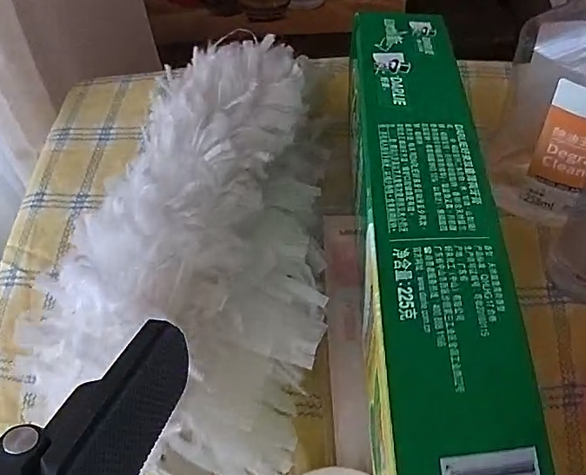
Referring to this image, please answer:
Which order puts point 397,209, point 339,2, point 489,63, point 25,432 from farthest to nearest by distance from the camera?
point 339,2
point 489,63
point 397,209
point 25,432

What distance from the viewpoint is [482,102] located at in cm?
27.8

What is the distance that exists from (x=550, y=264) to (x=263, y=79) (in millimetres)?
148

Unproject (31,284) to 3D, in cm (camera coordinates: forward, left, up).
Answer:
(24.8, 13.2, -2.6)

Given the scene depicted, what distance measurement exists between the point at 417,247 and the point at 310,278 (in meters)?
0.052

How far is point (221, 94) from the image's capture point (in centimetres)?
21.3

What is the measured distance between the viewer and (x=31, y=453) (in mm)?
72

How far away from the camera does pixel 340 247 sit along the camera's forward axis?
0.773ft

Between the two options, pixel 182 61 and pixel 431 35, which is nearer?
pixel 431 35

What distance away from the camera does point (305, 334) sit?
0.602ft

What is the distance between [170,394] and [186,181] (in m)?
0.097

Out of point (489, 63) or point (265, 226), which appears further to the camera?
point (489, 63)

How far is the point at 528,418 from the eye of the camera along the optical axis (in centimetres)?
12.6

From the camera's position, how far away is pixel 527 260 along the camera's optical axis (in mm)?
227

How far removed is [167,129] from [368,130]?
3.07 inches

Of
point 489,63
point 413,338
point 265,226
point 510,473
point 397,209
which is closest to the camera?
point 510,473

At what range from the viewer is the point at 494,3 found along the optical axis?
2.000ft

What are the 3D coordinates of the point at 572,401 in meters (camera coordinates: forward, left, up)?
(0.190, -0.109, -0.070)

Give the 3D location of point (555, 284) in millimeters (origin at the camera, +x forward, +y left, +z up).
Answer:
(217, -114, -23)

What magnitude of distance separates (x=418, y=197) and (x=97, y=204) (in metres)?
0.175

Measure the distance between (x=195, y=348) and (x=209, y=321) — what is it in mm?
10

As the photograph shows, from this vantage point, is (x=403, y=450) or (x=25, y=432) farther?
(x=403, y=450)

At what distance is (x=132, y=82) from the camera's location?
31.7cm
